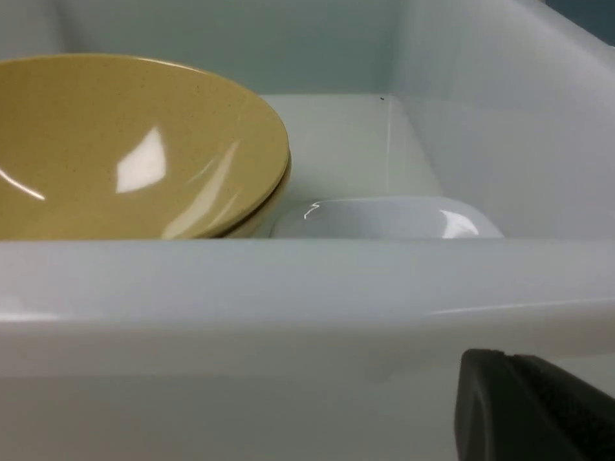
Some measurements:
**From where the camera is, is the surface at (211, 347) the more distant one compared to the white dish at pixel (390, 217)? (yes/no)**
no

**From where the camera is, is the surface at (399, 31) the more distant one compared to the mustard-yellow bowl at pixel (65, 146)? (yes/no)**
yes

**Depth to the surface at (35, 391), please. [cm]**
Looks like 13.3 centimetres.

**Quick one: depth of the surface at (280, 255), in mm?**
Close to 137 millimetres.

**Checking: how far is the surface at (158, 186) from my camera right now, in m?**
Roughly 0.367 metres from the viewpoint.

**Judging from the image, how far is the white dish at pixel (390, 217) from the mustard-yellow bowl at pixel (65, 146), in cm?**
Approximately 20.7 centimetres.

